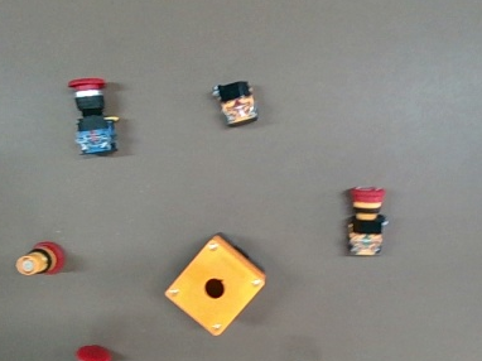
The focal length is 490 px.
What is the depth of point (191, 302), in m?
0.508
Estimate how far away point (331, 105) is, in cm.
54.1
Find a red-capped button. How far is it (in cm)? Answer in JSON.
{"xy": [92, 355], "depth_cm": 56.0}
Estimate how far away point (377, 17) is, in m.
0.527
